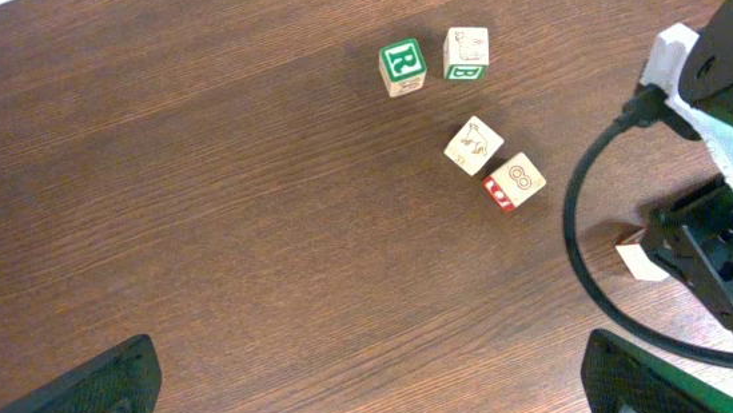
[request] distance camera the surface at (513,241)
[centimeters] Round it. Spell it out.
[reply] thirty-four centimetres
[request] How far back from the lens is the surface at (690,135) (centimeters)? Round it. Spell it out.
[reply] nineteen centimetres
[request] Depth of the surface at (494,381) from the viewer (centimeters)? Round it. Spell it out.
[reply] thirty-three centimetres
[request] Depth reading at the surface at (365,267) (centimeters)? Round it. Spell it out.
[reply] thirty-four centimetres
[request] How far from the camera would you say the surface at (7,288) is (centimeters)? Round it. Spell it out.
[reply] thirty-five centimetres
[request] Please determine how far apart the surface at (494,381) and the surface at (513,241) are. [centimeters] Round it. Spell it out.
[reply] eleven centimetres
